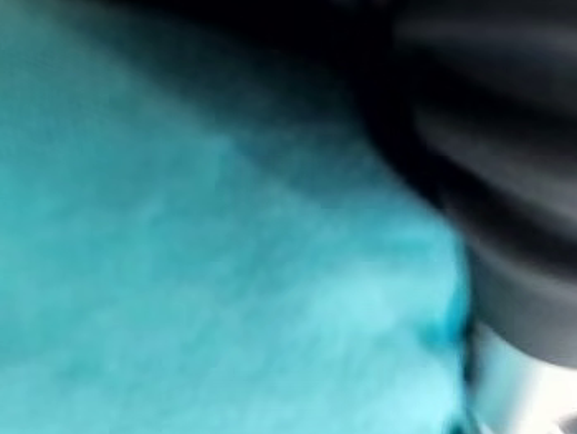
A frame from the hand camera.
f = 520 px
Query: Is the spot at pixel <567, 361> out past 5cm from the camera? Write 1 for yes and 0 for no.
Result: 1
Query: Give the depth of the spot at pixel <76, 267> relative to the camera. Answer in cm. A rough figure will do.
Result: 10cm.
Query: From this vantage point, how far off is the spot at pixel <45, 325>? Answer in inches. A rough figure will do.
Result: 3in.
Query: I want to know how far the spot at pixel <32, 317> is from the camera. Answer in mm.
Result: 81mm.
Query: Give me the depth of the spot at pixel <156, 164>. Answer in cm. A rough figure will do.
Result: 10cm.
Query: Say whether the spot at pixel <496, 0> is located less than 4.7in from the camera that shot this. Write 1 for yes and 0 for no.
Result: 1
